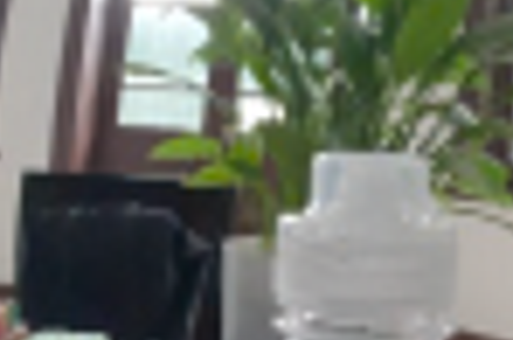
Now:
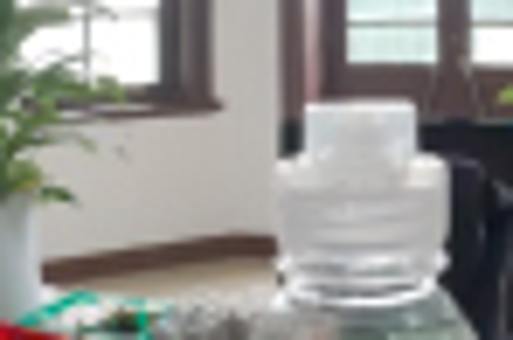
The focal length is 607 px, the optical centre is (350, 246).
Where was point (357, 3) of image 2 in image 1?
[133, 66]
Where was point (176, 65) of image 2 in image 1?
out of view
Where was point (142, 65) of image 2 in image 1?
out of view
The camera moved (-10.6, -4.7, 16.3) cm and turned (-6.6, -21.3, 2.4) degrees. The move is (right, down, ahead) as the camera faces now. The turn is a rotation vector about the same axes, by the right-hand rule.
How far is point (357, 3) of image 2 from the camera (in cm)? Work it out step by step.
Match in image 1: (133, 66)
Lens distortion: too large to triangulate
Depth ≈ 342.3 cm
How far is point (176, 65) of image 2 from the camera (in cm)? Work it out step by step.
Match in image 1: out of view, so can't triangulate
Depth ≈ 336.0 cm
